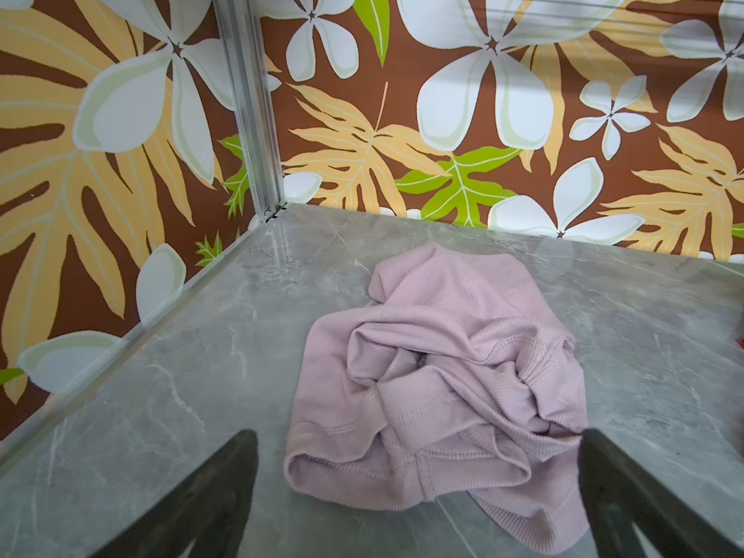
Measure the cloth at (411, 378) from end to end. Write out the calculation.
True size ≈ 21.2 cm
Endpoints: (303, 356), (586, 416)
Size in the image = √((586 - 303)² + (416 - 356)²) = 289 px
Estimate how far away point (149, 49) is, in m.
0.32
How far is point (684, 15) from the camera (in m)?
0.36
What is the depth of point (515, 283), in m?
0.28
